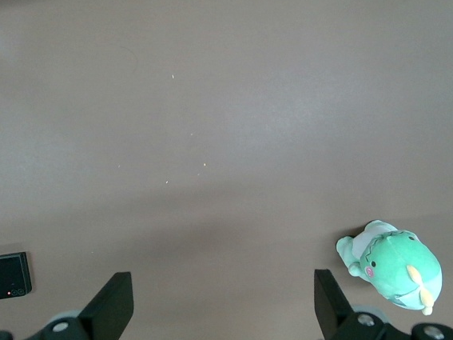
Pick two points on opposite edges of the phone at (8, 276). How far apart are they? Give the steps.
Actual size ~ 8.9 cm
Endpoints: (5, 254), (11, 297)
Apparent size = sqrt((11 - 5)**2 + (297 - 254)**2) = 43 px
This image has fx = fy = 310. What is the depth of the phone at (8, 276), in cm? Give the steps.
Depth = focal length * actual size / apparent size = 310 * 8.9 / 43 = 64.2 cm
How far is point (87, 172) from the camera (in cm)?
59.9
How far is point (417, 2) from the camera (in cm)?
57.3
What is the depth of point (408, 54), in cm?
58.0
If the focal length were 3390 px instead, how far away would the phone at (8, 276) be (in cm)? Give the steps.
Depth = focal length * actual size / apparent size = 3390 * 8.9 / 43 = 701.7 cm
